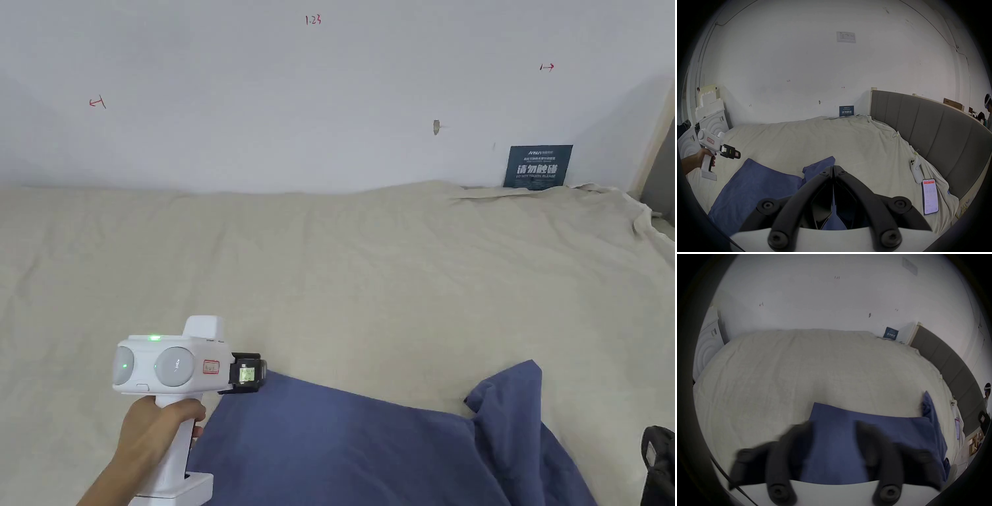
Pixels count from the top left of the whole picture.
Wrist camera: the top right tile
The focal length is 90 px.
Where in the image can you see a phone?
(929,198)

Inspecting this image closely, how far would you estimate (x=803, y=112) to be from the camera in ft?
3.40

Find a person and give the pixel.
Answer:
[988, 108]

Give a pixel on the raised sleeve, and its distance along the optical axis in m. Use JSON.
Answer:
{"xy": [822, 162], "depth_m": 0.387}

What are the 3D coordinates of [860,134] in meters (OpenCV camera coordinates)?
(0.169, 0.059, 0.608)

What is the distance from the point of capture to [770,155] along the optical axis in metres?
0.43

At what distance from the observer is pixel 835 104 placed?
1.04 metres

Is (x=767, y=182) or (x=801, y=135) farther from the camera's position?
(x=801, y=135)

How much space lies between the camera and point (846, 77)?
0.94 metres

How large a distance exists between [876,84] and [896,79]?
0.35 m

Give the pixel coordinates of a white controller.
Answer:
(915,170)

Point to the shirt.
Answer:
(754, 183)

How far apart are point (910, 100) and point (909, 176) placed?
0.41 meters

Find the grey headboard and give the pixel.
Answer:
(933, 122)

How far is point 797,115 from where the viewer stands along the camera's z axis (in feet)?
3.42

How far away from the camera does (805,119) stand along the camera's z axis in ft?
3.50

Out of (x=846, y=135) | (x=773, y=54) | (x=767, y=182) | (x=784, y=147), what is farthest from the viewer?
(x=773, y=54)

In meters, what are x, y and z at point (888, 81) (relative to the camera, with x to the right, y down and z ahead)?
(0.699, -0.583, 0.978)

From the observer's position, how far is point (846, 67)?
0.89 metres

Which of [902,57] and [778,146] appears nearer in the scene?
[778,146]

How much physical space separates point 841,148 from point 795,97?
31.51 inches

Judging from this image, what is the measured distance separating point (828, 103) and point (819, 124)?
32.0cm

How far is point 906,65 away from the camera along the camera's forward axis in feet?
2.92
